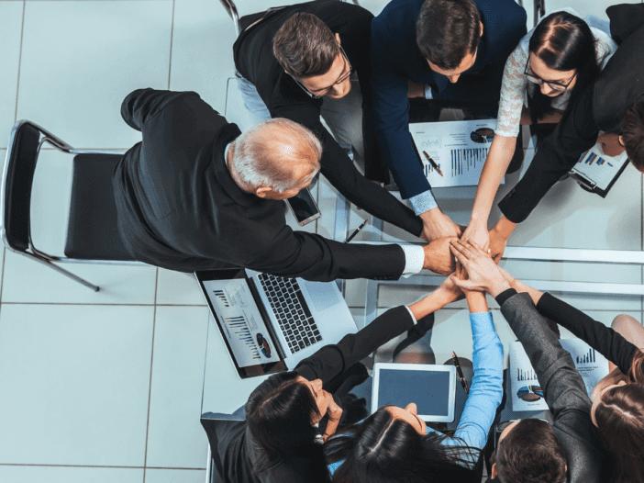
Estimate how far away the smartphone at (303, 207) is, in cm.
183.9
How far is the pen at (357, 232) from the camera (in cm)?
199.2
